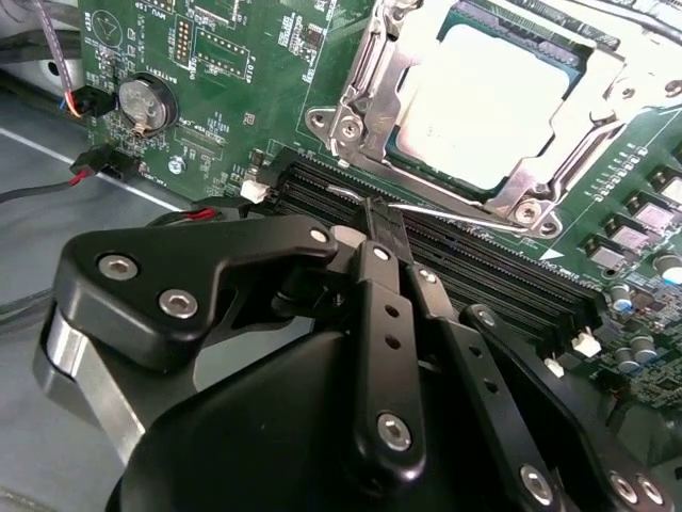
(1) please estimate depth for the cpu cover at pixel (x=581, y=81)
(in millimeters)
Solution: 119
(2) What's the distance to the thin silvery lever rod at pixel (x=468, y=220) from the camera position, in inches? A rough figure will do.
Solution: 6
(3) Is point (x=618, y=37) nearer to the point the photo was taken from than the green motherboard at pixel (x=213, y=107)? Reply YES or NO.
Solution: YES
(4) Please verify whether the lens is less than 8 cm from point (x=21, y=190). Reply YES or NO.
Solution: NO
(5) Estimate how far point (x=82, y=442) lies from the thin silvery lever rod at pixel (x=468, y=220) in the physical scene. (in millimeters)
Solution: 144
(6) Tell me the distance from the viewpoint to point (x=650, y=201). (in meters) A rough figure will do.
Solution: 0.14
